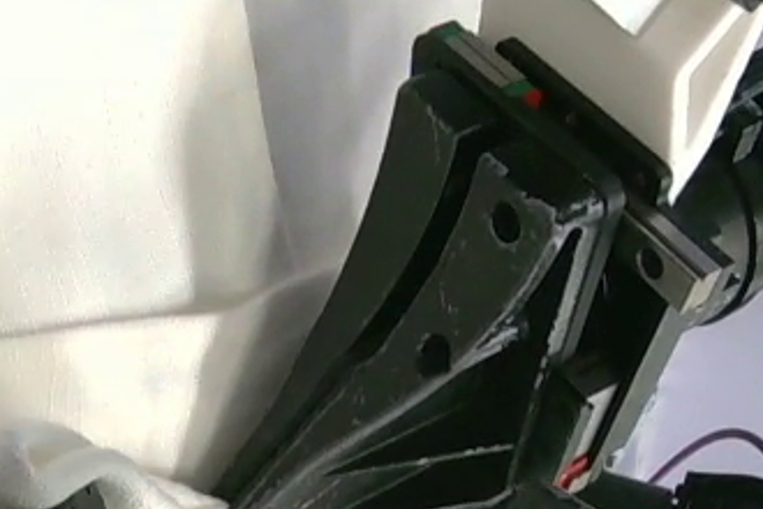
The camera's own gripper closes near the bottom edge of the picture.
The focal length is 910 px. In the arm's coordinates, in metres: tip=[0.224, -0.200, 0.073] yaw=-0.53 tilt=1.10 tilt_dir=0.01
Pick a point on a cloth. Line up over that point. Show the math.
Cloth: pixel (33, 276)
Spot straight below the gripper: (58, 421)
Gap right in the picture ≈ 0.000 m
Gap up in the picture ≈ 0.029 m
Picture right, in the arm's axes = (cos(yaw), sin(yaw)) = (cos(-0.53), sin(-0.53)) = (0.863, -0.506)
Picture up, in the arm's axes = (-sin(yaw), cos(yaw)) = (0.506, 0.863)
Move = gap right * picture right + gap up * picture up = 0.000 * (0.863, -0.506) + 0.029 * (0.506, 0.863) = (0.015, 0.025) m
New position = tip + move = (0.224, -0.200) + (0.015, 0.025) = (0.239, -0.175) m
Distance to move = sqrt(0.015^2 + 0.025^2) = 0.029 m
Lined up to begin with (within 0.02 m)? 0.029 >= 0.02, so no
